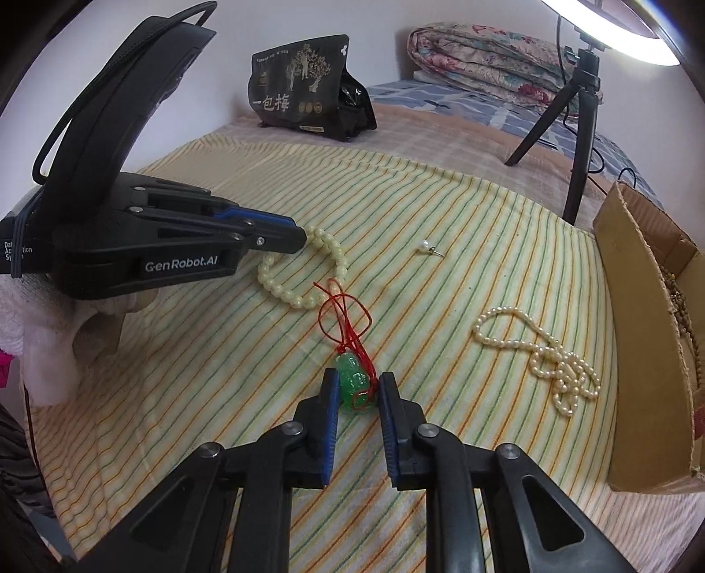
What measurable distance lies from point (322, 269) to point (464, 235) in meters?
0.10

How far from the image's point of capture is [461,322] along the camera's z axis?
140 mm

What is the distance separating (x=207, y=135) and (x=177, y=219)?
17.00 inches

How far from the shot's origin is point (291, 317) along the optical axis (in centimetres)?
14.9

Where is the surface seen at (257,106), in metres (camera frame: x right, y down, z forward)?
(-0.167, -0.344, 0.351)

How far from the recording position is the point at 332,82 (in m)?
0.24

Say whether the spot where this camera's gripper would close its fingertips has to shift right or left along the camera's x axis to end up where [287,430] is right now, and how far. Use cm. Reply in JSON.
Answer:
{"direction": "left", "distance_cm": 2.1}

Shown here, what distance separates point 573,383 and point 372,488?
117 millimetres

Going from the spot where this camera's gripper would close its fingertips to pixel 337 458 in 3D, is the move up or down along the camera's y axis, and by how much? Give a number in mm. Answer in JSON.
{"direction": "down", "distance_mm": 30}

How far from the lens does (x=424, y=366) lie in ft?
0.42

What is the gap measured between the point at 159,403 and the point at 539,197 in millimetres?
371

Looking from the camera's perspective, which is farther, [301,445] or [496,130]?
[496,130]

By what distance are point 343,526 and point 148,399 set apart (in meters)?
0.13

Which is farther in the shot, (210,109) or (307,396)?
(210,109)

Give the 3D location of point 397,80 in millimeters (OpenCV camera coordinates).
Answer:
(172, -901, 795)

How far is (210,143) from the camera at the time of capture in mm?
344

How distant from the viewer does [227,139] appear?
34.3 cm

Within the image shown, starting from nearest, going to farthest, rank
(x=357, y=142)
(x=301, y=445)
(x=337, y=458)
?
(x=301, y=445)
(x=337, y=458)
(x=357, y=142)

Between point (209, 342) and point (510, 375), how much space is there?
0.549ft

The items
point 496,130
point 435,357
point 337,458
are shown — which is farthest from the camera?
point 496,130

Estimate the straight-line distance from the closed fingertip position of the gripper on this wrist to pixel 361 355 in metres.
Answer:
0.01

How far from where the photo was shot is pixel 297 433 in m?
0.07

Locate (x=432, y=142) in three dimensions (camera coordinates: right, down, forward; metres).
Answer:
(0.100, -0.212, 0.294)

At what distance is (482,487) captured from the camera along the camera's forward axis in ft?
0.20

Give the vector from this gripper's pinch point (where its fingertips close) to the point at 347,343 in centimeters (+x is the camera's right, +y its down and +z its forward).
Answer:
(-0.4, -1.8, 0.7)

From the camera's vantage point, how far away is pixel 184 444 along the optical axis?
108 millimetres
